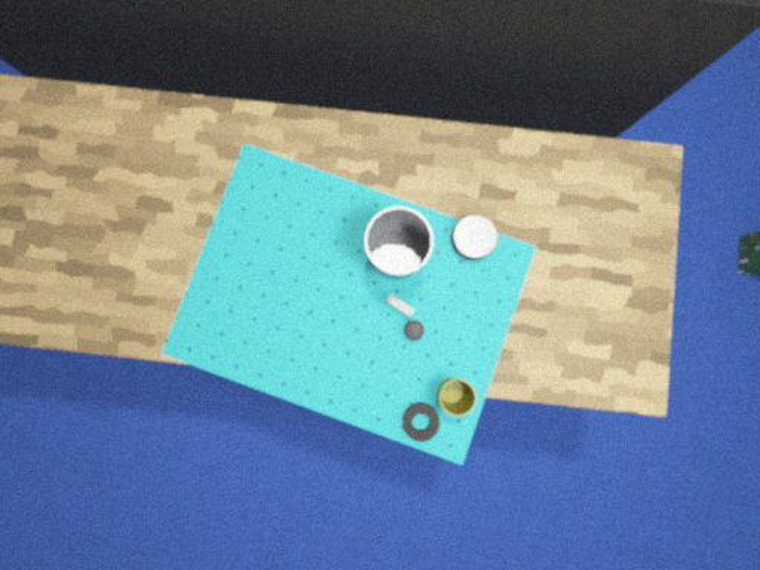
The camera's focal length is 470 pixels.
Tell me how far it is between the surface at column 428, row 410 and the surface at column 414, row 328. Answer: 15 centimeters
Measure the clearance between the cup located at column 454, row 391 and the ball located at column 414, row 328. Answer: 9 centimeters
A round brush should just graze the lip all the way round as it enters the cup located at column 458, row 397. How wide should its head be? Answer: 6 centimeters
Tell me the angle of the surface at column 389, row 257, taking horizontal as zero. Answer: 0°
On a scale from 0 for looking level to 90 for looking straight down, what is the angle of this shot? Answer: 86°
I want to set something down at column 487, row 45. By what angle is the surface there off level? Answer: 90°
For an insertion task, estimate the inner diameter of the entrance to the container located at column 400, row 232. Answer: 10 centimeters
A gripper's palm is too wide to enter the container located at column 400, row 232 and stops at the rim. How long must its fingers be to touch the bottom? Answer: 16 centimeters
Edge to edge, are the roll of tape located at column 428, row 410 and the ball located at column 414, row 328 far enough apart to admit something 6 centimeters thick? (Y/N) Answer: Y
